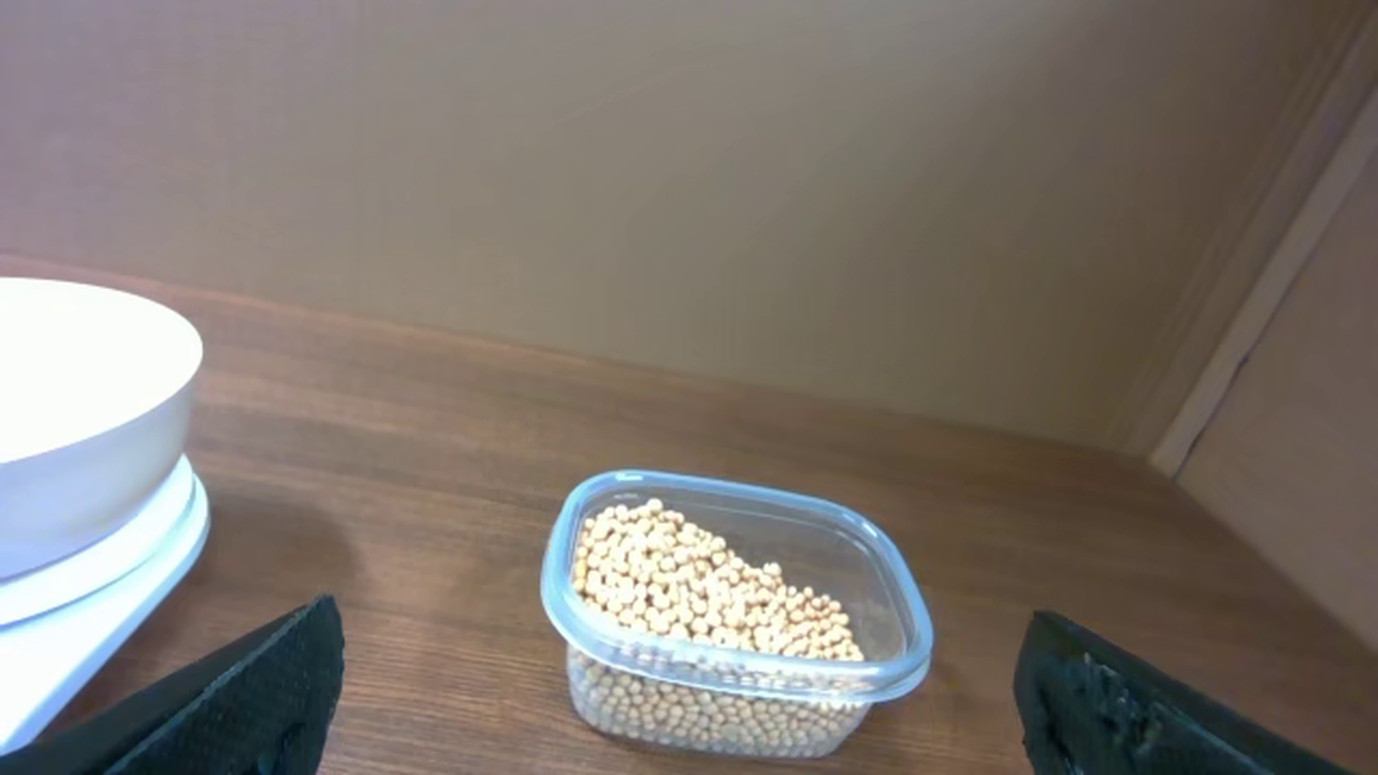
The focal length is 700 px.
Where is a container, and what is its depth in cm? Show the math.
Location: (672, 692)
Edge pixels: (544, 593), (932, 645)
Span in pixels = √((932 - 544)² + (645 - 593)²) = 391 px
True span ≈ 15.2 cm
Depth = focal length · true span / span in pixels = 700 · 15.2 / 391 = 27.2 cm
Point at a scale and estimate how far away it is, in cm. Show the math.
Location: (74, 603)
Edge pixels: (48, 564), (127, 636)
Span in pixels = √((127 - 48)² + (636 - 564)²) = 107 px
True span ≈ 4.0 cm
Depth = focal length · true span / span in pixels = 700 · 4.0 / 107 = 26.2 cm
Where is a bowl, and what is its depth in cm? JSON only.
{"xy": [97, 345], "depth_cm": 33.1}
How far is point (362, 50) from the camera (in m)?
0.521
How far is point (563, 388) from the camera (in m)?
0.567
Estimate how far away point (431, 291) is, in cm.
60.6
